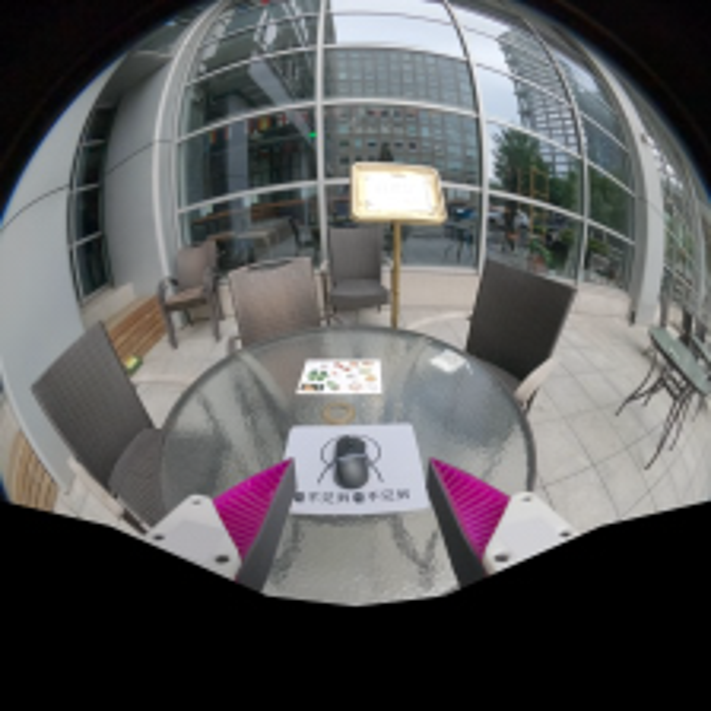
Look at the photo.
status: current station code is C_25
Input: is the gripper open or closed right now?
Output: it's open, with a wide gap between the two jaws.
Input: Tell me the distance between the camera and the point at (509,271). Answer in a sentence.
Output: That's 118.3 centimetres.
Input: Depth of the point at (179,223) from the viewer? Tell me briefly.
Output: Close to 260.0 centimetres.
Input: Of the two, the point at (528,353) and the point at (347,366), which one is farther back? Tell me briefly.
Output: The point at (528,353), I'd say.
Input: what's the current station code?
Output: the current station code is C_25.
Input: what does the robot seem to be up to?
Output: it looks like it's reaching for the computer mouse on the table, maybe to pick it up or move it.
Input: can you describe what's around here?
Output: it's a patio with a round glass table and several woven chairs, beside a curved wall of big windows. a mouse on a pad, a sheet of colourful stickers or pictures and a small ring-like item are on the table. a gold-coloured sign stand is behind it, and tall buildings show in the glass.
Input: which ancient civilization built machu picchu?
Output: the inca
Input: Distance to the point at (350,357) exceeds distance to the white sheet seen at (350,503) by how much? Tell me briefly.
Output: Something like 40.2 centimetres.
